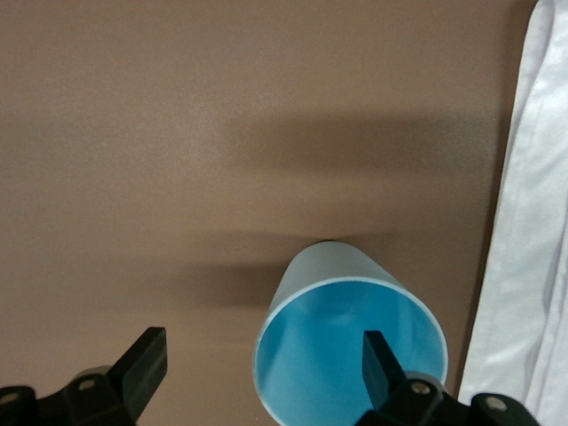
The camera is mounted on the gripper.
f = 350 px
* **required gripper move to reach the blue cup @ 334,295:** 4.0 cm to the right, 0.9 cm up and 5.2 cm forward
